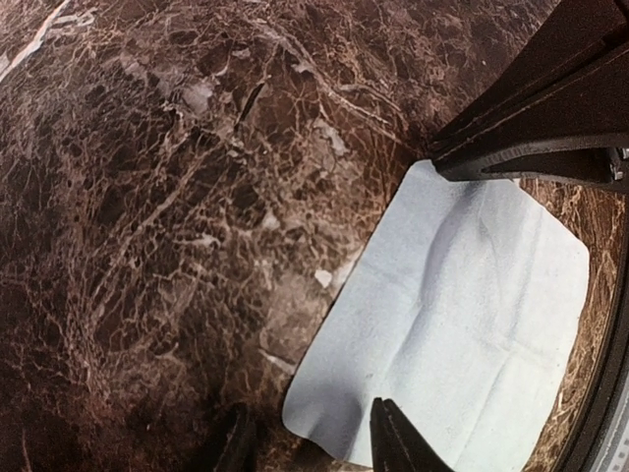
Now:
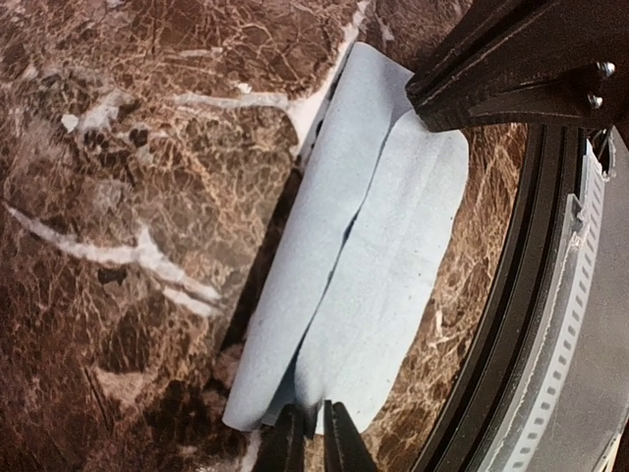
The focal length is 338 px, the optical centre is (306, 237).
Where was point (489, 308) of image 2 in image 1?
[591, 384]
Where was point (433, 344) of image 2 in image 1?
[555, 417]
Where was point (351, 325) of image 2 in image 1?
[512, 413]
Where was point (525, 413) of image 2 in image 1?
[606, 462]
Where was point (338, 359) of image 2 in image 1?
[502, 438]
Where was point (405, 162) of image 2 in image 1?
[553, 288]
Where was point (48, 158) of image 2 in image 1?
[307, 311]
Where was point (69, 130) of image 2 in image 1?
[325, 285]
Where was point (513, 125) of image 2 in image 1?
[614, 228]
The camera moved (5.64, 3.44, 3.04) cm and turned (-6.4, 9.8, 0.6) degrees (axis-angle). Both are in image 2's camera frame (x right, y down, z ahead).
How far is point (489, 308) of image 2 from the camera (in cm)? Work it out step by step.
Same point in image 1: (591, 384)
Lens distortion: too large to triangulate
Estimated depth: about 14.1 cm
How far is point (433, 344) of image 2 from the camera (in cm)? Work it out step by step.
Same point in image 1: (555, 417)
Lens distortion: too large to triangulate
Estimated depth: about 12.6 cm
